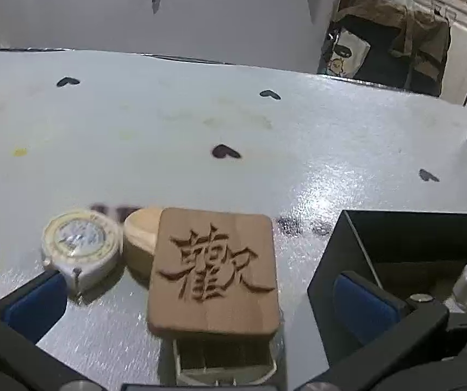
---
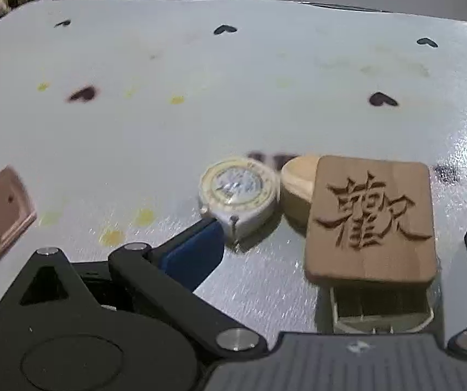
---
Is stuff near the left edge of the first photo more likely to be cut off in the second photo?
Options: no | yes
no
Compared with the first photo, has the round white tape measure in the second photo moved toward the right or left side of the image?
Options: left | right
right
